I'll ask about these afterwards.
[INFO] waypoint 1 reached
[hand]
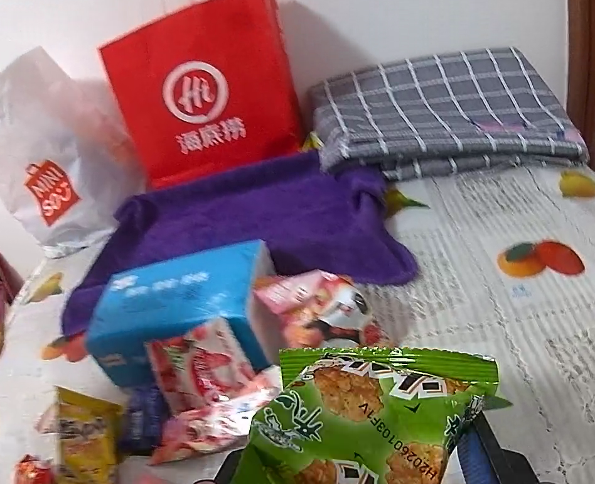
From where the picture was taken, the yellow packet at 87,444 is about 22 cm away.
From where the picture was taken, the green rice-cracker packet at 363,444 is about 8 cm away.
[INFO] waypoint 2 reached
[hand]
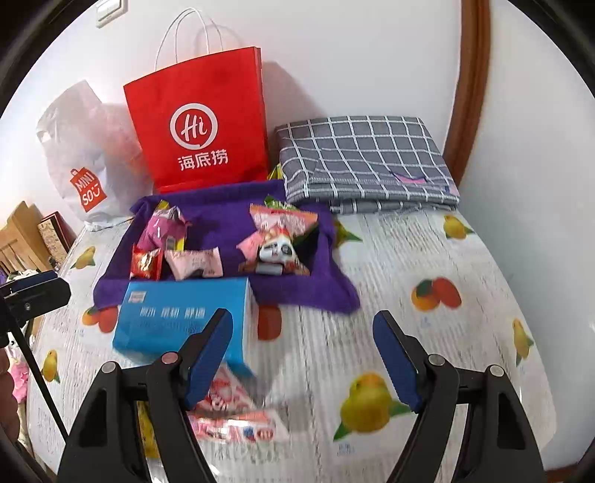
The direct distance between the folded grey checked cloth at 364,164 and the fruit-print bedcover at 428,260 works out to 20 cm.
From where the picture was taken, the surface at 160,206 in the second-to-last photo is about 54 cm away.
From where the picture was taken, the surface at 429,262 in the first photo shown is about 32 cm away.
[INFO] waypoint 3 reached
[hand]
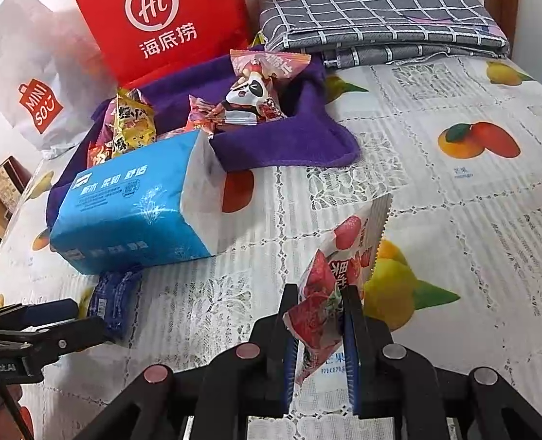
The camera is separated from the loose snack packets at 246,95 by 23 cm.
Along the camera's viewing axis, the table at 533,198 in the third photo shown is 16 cm out.
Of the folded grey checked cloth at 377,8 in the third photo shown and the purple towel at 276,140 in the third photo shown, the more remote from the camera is the folded grey checked cloth.
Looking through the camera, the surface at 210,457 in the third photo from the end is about 22 cm away.
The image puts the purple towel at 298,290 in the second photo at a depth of 25 cm.
